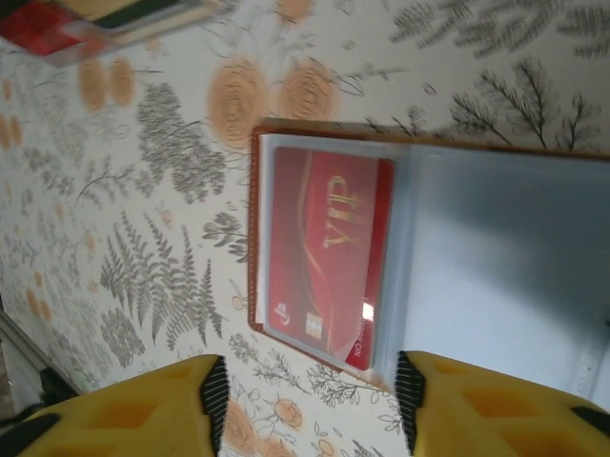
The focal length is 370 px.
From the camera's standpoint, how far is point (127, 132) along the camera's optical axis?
0.793 feet

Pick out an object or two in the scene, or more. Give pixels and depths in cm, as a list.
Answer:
- red card (329,257): 15.0 cm
- holder (496,248): 11.0 cm

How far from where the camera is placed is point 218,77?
181 millimetres

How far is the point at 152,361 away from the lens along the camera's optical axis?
0.944ft

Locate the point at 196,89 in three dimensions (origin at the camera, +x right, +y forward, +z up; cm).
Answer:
(-5.8, 19.3, 7.2)

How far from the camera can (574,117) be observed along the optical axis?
10.2 centimetres

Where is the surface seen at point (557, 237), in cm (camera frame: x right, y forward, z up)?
(6.8, 10.0, -0.3)

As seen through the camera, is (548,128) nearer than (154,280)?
Yes

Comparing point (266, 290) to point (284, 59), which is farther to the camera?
point (266, 290)

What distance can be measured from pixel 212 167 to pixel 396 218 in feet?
0.365

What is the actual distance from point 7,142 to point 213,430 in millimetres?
447

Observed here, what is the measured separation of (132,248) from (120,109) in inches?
3.81

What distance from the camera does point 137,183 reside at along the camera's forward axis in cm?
24.6

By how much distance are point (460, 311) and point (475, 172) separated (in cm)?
4.5

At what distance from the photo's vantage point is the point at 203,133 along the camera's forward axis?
0.645ft

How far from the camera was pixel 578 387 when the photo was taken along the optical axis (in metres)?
0.102

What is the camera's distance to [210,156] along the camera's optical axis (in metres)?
0.197

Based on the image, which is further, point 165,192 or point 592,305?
point 165,192
